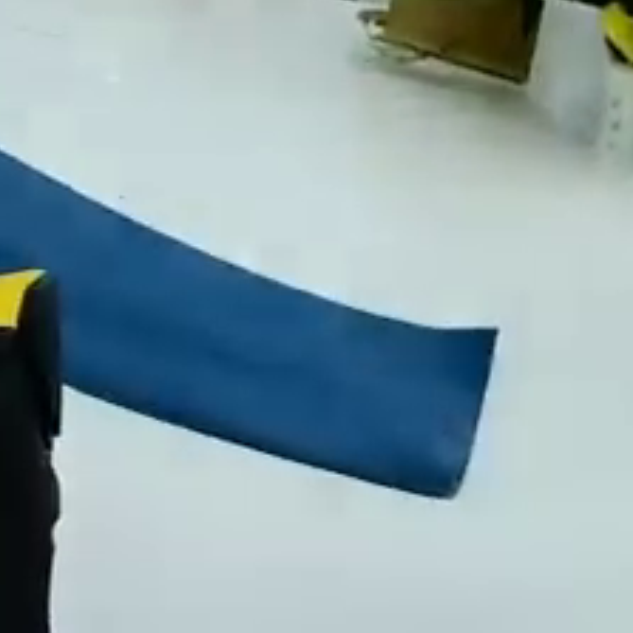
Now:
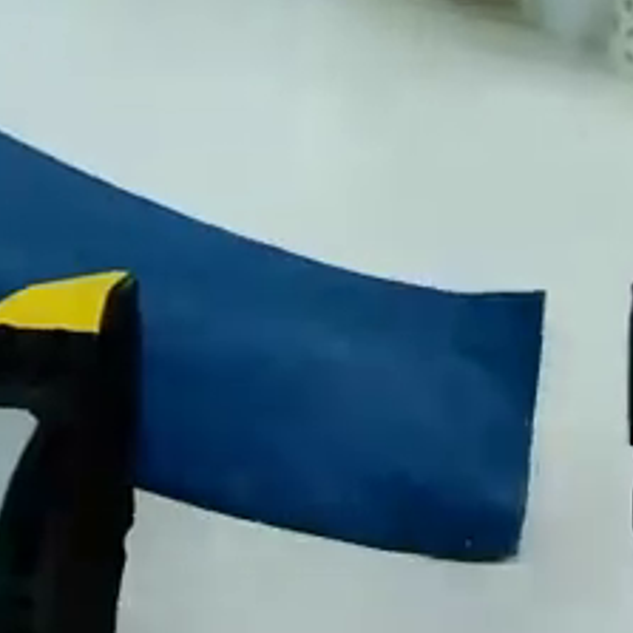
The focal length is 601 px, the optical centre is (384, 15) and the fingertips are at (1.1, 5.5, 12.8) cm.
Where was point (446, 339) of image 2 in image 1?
[422, 356]
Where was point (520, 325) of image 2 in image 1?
[477, 349]
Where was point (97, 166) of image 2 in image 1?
[177, 229]
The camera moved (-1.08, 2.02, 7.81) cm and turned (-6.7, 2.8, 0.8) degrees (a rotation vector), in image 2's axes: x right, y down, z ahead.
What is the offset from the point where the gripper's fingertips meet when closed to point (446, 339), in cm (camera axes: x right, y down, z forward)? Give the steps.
Match in image 1: (422, 356)
Lens distortion: too large to triangulate
Estimated depth ≈ 15.1 cm
Right of the camera ≈ 1.7 cm
Down from the camera ≈ 9.2 cm
Offset = (right, down, depth) − fingertips = (1.7, 9.2, 15.1) − (1.1, 5.5, 12.8) = (0.6, 3.7, 2.3) cm
If I closed now, would that point be between the fingertips? no
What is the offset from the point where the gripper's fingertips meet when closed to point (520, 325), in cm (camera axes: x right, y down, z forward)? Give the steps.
Match in image 1: (477, 349)
Lens distortion: large, but it has little effect on this depth
With the camera's turn undone = (477, 349) rotated by (6.7, -2.8, -0.8) degrees = (447, 259)
Disparity in x = 447 − 520 = -73 px
Pixels from centre = 447 − 384 = 63 px
Depth = (focal length × move right − pixels from centre × move ahead) / disparity = (601 × (-1.08) − 63 × 7.81) / (-73) = (-649.08 − 492.03) / (-73) = -1141.11 / (-73) = 15.6 cm
Right of the camera ≈ 4.0 cm
Down from the camera ≈ 9.1 cm
Offset = (right, down, depth) − fingertips = (4.0, 9.1, 15.6) − (1.1, 5.5, 12.8) = (2.9, 3.6, 2.8) cm
If I closed now, would that point be between the fingertips? no
